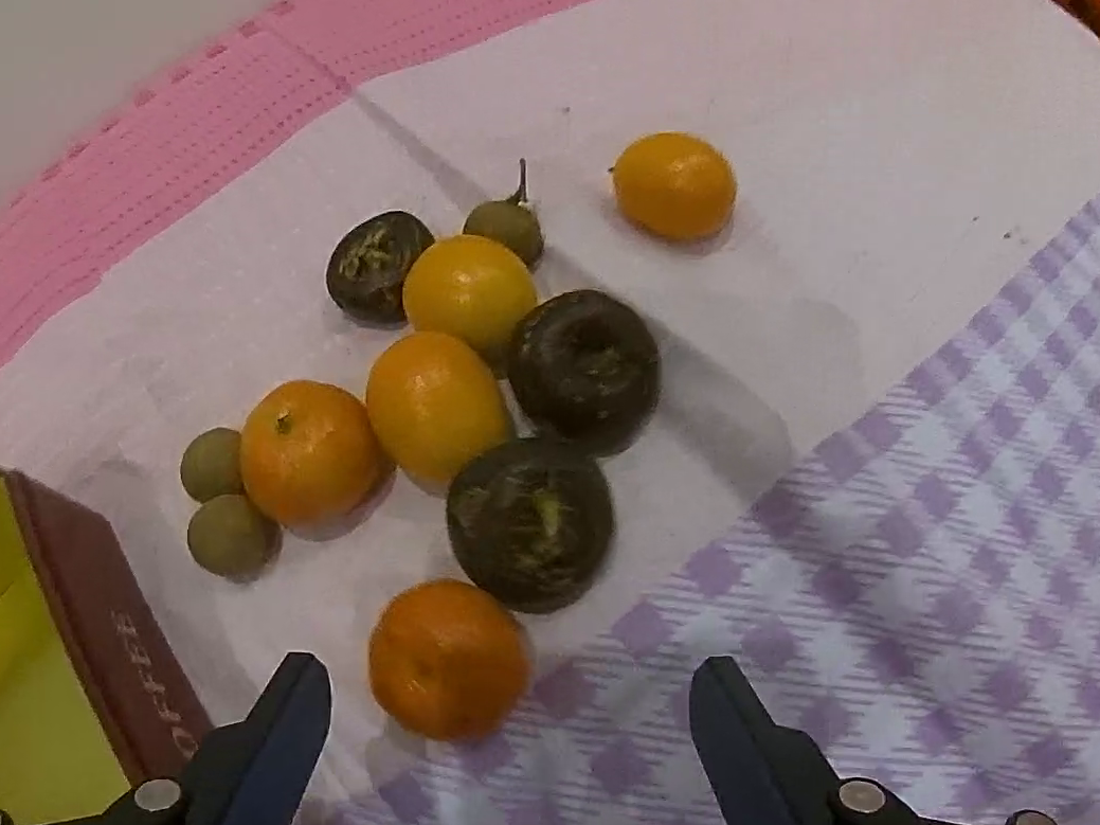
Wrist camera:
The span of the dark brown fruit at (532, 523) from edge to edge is 4 cm.
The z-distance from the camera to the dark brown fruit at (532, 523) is 15 cm.
